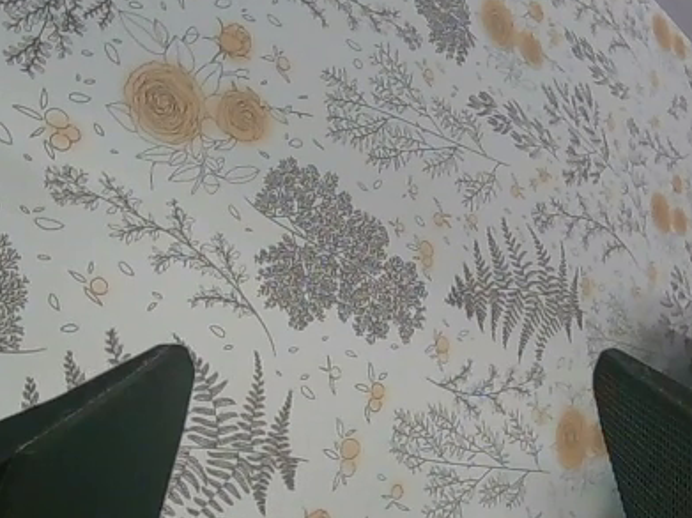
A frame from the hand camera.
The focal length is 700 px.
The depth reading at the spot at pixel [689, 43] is 74.8 cm.
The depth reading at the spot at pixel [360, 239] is 39.6 cm.
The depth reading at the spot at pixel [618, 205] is 59.2 cm.
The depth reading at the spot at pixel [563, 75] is 56.4 cm.
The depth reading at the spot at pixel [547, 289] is 50.6 cm.
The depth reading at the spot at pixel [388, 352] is 39.6 cm.
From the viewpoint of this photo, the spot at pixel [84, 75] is 30.9 cm away.
